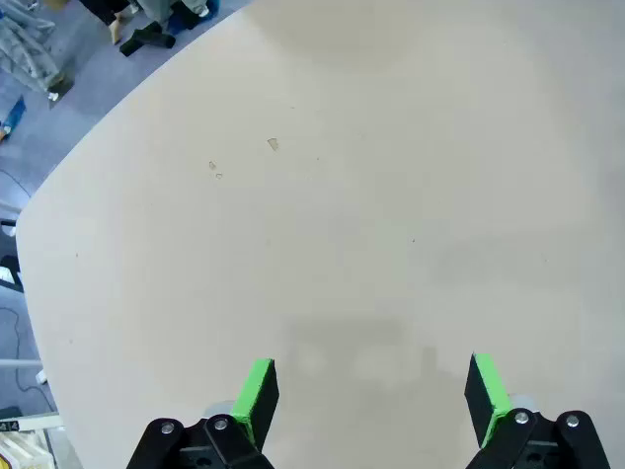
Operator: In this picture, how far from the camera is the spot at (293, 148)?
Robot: ~28.3 cm
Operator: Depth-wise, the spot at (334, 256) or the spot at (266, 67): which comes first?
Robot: the spot at (334, 256)
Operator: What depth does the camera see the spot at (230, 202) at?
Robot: ~28.8 cm
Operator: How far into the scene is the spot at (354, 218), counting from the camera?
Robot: ~25.7 cm
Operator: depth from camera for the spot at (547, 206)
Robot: ~21.8 cm
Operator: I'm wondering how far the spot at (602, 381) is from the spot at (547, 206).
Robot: ~13.6 cm
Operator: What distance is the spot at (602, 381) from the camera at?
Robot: ~17.8 cm
